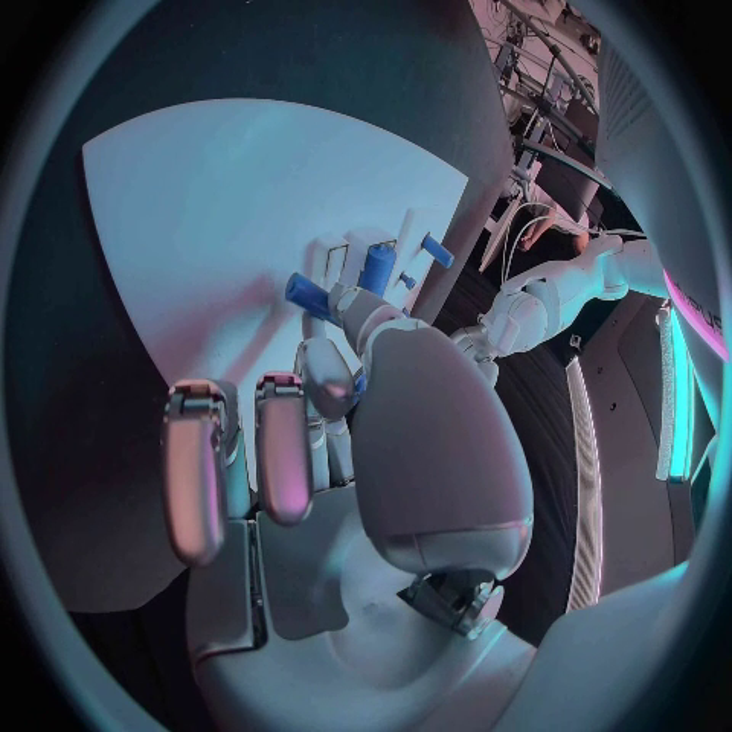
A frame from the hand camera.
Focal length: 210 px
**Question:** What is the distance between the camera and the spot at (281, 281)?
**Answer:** Close to 4.8 inches.

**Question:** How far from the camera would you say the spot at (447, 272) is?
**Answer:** Its depth is about 19.4 inches.

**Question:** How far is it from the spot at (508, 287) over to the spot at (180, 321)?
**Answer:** I get 16.8 inches.

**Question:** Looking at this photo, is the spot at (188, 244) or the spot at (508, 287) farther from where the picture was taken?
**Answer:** It would be the spot at (508, 287).

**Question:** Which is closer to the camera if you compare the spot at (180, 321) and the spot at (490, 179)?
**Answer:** I'd say the spot at (180, 321).

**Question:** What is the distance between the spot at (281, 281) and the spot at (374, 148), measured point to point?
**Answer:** approx 3.7 inches

